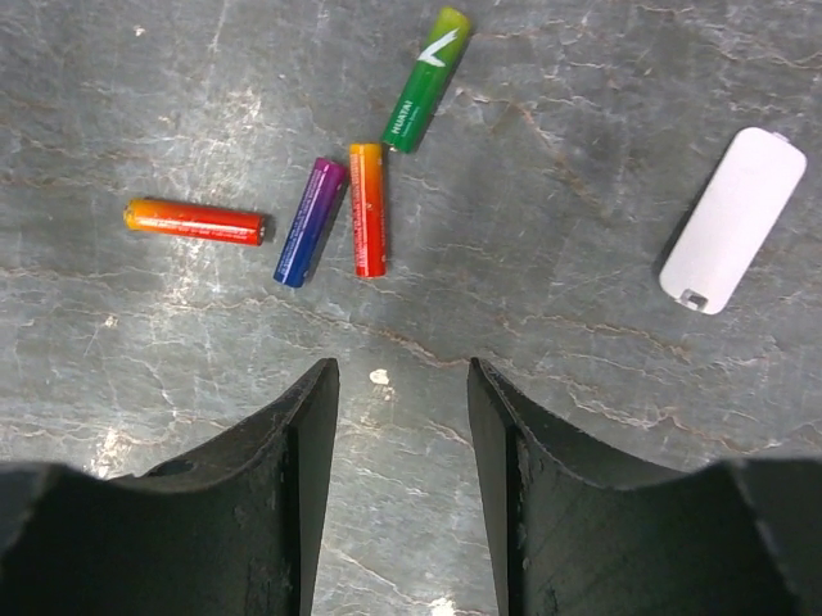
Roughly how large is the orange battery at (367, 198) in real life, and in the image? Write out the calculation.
True size ~ 4.1 cm
Endpoints: (365, 143), (370, 275)
Apparent size = sqrt((370 - 365)**2 + (275 - 143)**2) = 132 px
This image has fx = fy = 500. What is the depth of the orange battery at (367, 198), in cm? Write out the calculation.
Distance = focal length * true size / apparent size = 500 * 4.1 / 132 = 15.5 cm
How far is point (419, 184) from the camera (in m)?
0.17
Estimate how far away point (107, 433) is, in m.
0.19
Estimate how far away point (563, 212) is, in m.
0.17
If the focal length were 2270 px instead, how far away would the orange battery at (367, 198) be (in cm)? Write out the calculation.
Distance = focal length * true size / apparent size = 2270 * 4.1 / 132 = 70.5 cm
